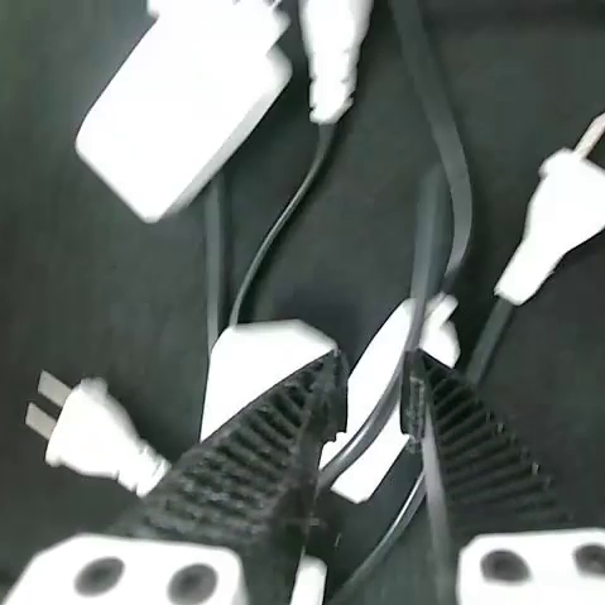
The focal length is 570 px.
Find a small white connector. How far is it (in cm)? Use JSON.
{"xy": [95, 441], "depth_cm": 17.8}
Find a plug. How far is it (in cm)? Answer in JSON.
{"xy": [577, 198], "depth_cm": 15.2}
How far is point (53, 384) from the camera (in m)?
0.190
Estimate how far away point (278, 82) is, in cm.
14.9
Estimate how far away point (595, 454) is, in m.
0.175
